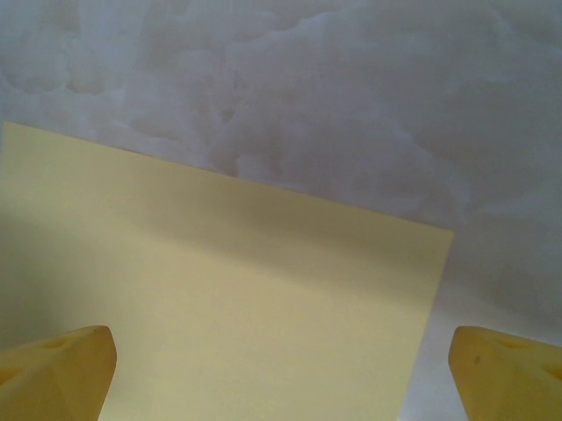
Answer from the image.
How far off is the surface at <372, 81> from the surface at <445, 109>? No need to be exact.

1 in.

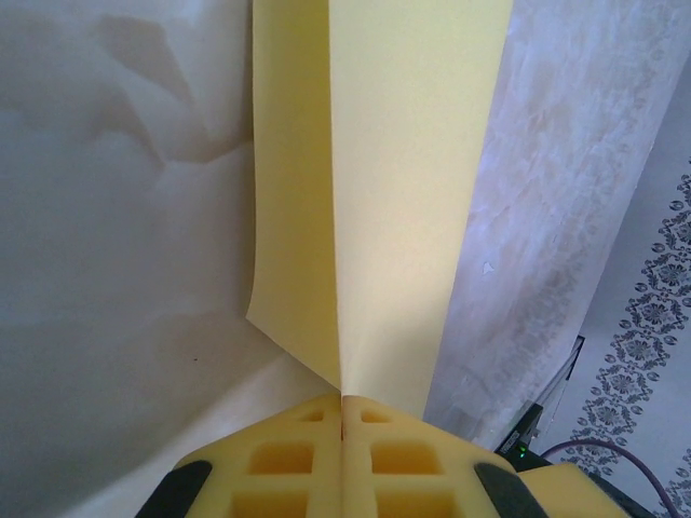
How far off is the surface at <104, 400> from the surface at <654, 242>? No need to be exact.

27 in.

